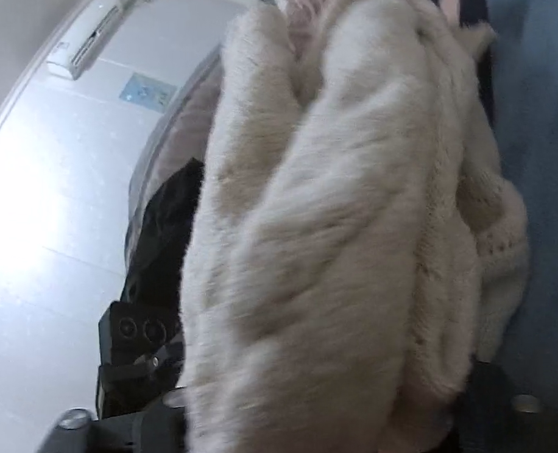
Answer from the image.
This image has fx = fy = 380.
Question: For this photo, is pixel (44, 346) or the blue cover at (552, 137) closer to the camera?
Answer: The blue cover at (552, 137).

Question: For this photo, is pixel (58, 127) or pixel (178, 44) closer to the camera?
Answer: Pixel (58, 127).

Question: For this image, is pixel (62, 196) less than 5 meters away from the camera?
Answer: Yes.

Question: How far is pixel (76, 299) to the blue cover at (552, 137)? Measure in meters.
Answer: 2.77 meters.

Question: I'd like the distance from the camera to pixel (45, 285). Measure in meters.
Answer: 2.30 meters.

